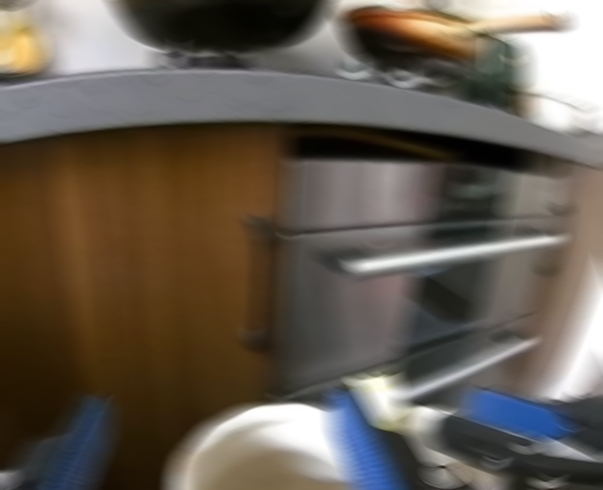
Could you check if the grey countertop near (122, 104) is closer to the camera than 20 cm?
Nope.
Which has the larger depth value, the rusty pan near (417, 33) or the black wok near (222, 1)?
It would be the rusty pan.
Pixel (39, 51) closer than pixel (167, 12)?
Nope.
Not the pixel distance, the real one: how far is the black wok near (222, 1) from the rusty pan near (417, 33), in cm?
Looks like 36.3 cm.
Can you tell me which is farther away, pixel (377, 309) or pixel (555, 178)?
I'd go with pixel (555, 178).
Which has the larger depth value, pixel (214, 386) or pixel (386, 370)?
Pixel (386, 370), I'd say.
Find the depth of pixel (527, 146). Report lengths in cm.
Pixel (527, 146) sits about 54.6 cm away.
